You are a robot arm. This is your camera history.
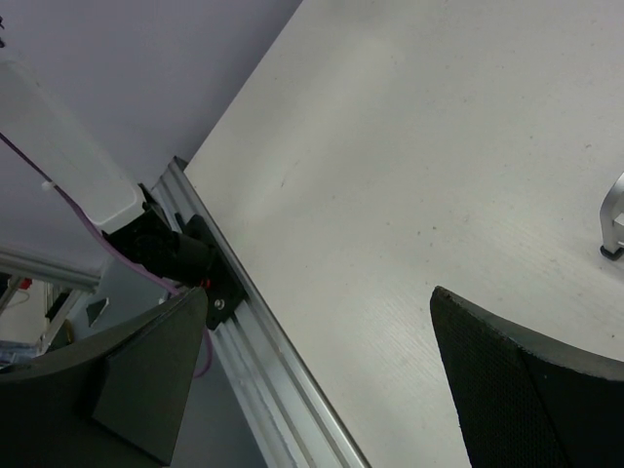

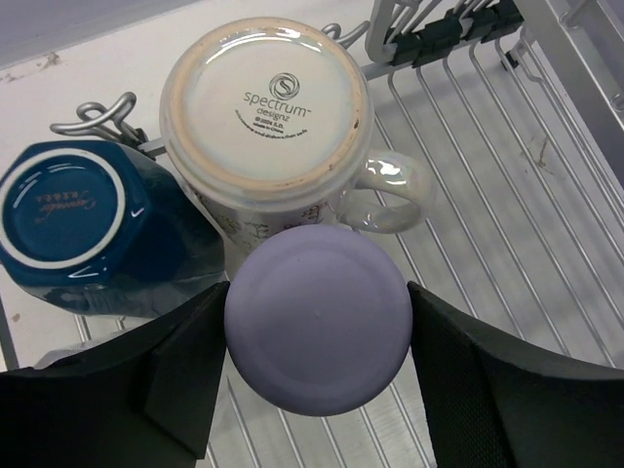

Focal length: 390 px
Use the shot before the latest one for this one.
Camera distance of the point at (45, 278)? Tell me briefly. About 71.0 centimeters.
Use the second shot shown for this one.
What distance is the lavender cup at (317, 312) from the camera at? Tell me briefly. Roughly 12.0 centimeters.
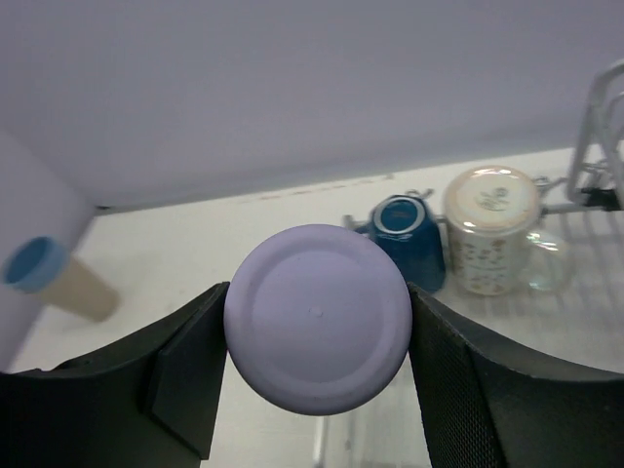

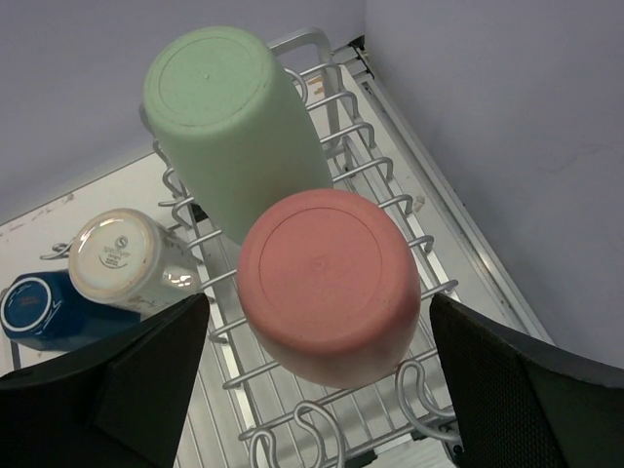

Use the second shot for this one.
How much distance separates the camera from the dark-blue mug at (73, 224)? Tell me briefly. Approximately 13.9 centimeters.
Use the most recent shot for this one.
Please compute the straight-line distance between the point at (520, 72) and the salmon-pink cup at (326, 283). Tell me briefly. Looks like 30.0 centimeters.
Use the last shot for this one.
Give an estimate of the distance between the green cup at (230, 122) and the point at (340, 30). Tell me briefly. Somewhere around 50.3 centimeters.
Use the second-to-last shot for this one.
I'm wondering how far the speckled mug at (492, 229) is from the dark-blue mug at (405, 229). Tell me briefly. approx 7.8 centimeters
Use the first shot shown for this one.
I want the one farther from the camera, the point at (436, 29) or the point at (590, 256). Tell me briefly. That's the point at (436, 29).
